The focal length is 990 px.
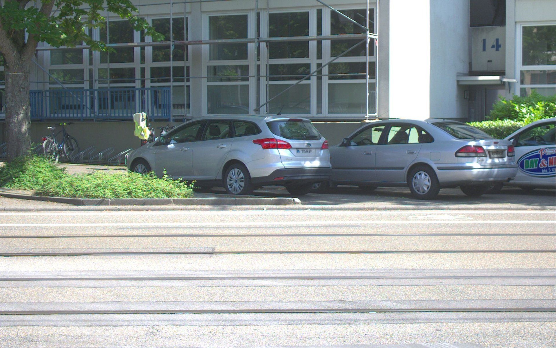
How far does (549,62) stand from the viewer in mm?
33615

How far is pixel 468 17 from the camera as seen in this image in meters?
31.2

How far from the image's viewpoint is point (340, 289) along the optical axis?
8374mm

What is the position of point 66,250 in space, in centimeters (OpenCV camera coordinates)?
(-228, 86, 1081)

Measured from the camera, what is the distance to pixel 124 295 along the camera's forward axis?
814 centimetres

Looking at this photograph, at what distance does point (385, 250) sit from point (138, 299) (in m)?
3.46

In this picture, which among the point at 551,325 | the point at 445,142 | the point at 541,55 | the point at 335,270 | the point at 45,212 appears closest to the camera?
the point at 551,325

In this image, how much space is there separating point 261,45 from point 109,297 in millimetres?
19342

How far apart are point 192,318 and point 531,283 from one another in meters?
3.24

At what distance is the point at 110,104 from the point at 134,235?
50.9ft

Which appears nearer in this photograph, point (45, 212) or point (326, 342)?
point (326, 342)

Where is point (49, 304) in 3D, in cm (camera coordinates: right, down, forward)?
(-175, 103, 767)

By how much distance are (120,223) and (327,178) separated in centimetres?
477

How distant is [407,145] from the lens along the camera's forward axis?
58.5 ft

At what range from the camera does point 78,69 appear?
29.7m

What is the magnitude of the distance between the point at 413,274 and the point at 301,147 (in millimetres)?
8069

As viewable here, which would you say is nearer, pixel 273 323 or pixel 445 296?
pixel 273 323

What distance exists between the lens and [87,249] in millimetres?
10863

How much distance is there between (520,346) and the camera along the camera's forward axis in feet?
21.3

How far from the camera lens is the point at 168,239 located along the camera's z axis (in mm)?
11794

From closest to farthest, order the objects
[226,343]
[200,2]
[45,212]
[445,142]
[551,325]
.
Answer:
[226,343]
[551,325]
[45,212]
[445,142]
[200,2]

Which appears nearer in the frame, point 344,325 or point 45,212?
point 344,325

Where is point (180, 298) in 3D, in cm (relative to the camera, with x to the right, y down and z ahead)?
(-77, 103, 803)
